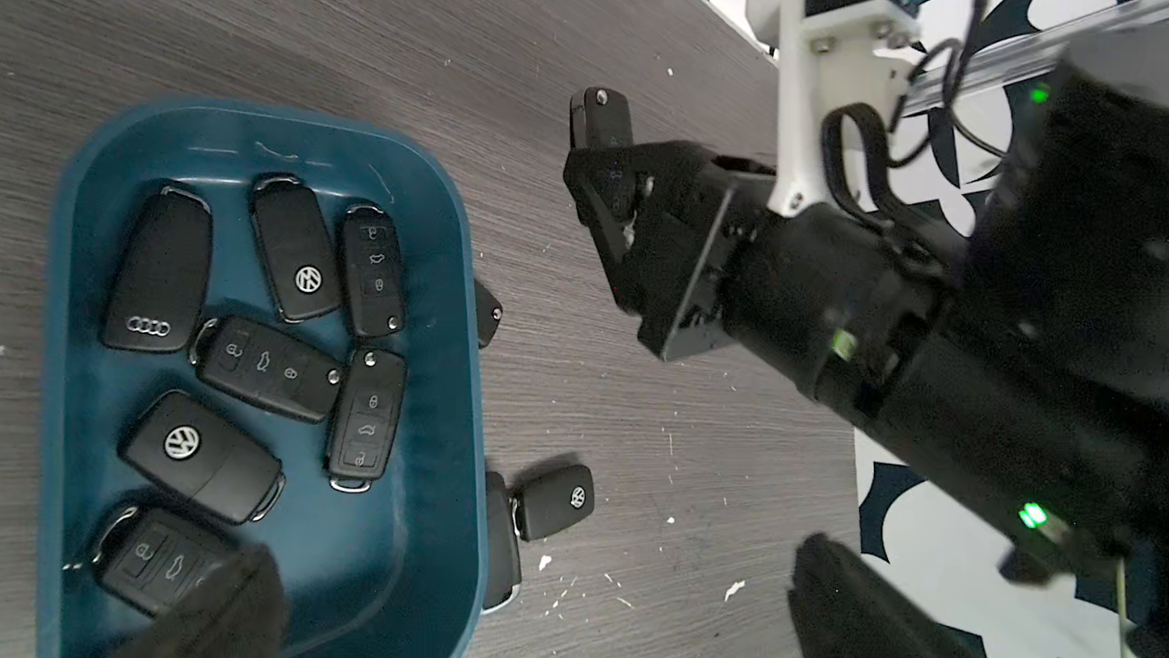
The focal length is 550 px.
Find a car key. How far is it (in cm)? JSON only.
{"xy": [185, 445], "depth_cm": 23.5}
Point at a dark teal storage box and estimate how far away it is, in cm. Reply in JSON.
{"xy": [377, 555], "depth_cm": 29.7}
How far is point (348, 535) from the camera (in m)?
0.289
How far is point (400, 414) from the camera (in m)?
0.303
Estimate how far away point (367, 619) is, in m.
0.278
